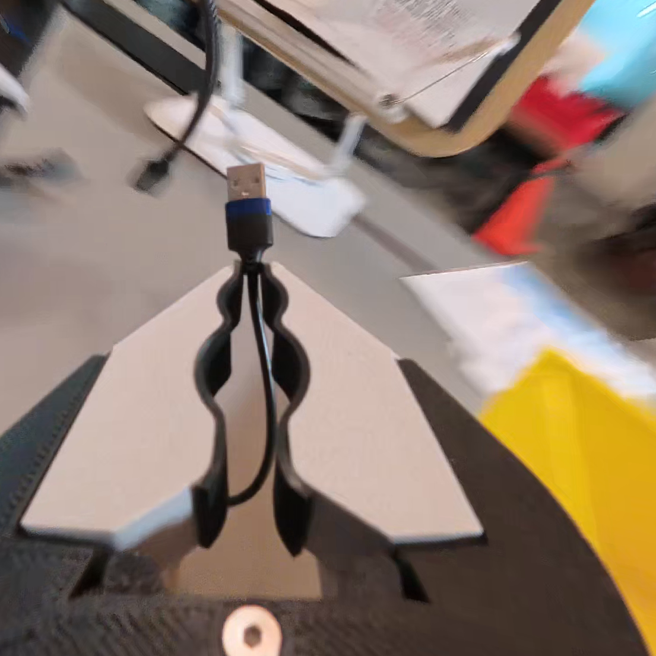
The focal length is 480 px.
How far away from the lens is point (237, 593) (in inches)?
8.33

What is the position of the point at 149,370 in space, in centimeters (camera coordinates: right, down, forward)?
(-3.4, 0.8, 8.7)

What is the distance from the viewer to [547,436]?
9.66 inches

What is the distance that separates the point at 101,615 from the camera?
0.050m

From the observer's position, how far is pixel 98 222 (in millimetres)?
312

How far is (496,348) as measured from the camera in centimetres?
51.7

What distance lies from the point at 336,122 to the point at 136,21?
6.731 ft

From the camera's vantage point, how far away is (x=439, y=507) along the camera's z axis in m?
0.072

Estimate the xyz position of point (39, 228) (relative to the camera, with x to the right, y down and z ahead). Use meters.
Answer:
(-0.185, -0.064, 0.277)

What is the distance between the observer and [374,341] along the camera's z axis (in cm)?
10.2

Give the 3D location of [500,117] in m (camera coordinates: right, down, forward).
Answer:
(0.127, -0.163, 0.384)

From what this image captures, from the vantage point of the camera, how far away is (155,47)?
58.4cm

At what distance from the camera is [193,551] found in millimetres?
211
